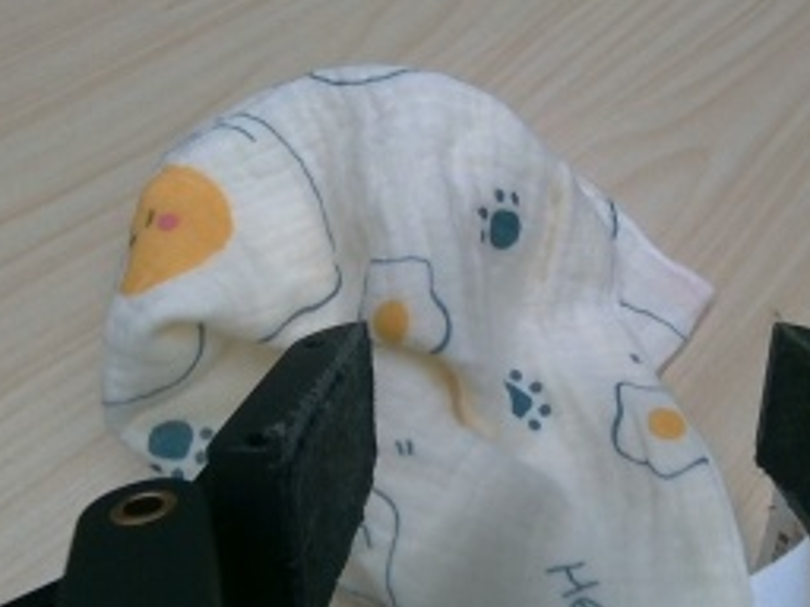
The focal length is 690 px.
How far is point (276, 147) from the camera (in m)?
0.171
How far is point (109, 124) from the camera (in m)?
0.229
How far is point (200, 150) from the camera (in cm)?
16.7
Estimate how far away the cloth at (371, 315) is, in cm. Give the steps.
Actual size ≈ 16.2 cm
Opposite edges: (156, 171), (745, 564)
Size in pixels = sqrt((745 - 156)^2 + (564 - 171)^2) = 708 px
Depth = focal length * actual size / size in pixels = 690 * 16.2 / 708 = 15.8 cm
